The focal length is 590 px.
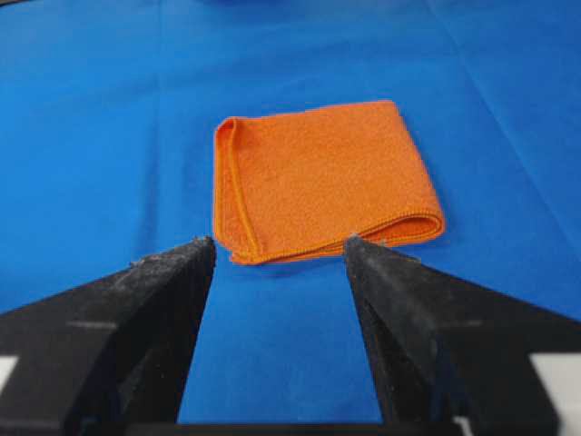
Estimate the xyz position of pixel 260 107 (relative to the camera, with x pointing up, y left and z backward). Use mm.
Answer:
(111, 25, -551)

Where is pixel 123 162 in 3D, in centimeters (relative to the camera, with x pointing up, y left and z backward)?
(5.6, 14.3, -51.7)

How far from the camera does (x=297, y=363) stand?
359mm

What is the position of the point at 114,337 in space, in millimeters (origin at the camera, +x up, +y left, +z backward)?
(-17, 26, -88)

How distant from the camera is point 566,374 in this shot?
7.7 cm

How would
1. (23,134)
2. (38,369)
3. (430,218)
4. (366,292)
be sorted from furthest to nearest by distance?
(23,134) → (430,218) → (366,292) → (38,369)

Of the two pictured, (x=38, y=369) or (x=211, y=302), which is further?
(x=211, y=302)

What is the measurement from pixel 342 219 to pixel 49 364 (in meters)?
0.34

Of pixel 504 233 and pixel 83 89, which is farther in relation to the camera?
pixel 83 89

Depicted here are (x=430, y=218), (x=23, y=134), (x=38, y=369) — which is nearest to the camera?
(x=38, y=369)

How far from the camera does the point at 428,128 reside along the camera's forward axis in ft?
1.64

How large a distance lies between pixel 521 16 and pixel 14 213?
1.720ft

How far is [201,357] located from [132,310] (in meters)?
0.28

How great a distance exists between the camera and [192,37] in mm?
656

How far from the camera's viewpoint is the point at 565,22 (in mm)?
588

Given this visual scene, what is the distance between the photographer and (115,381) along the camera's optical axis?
9.0 centimetres

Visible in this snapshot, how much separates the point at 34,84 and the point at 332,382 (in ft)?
1.56

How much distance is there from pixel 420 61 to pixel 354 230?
25.2 centimetres

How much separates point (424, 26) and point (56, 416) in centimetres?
61.1

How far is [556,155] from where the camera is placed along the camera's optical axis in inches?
18.09

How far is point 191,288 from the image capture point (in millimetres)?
132

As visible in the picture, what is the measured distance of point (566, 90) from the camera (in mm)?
514
